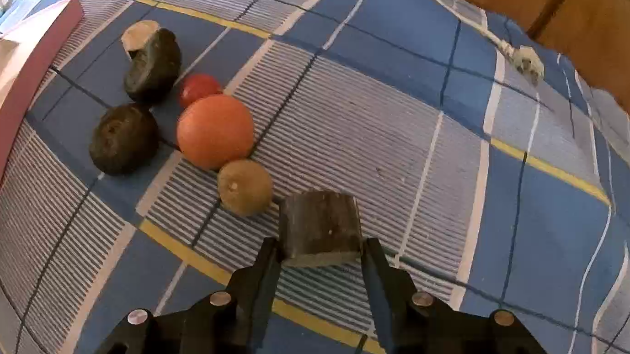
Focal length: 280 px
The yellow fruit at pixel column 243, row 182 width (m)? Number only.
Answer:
0.025
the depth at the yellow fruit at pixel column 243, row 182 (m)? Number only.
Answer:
0.120
